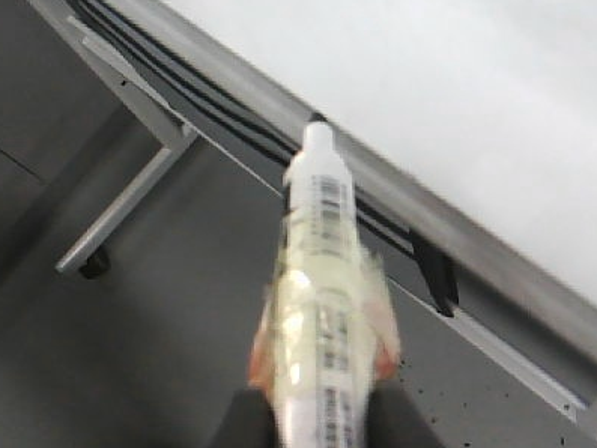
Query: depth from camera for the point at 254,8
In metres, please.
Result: Maybe 0.316 m.
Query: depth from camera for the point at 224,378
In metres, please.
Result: Maybe 1.172 m.
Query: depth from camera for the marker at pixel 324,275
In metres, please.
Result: Maybe 0.118 m.
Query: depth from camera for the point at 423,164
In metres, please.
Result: Maybe 0.290 m.
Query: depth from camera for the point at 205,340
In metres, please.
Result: Maybe 1.203 m.
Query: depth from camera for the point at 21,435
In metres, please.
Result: Maybe 1.235 m.
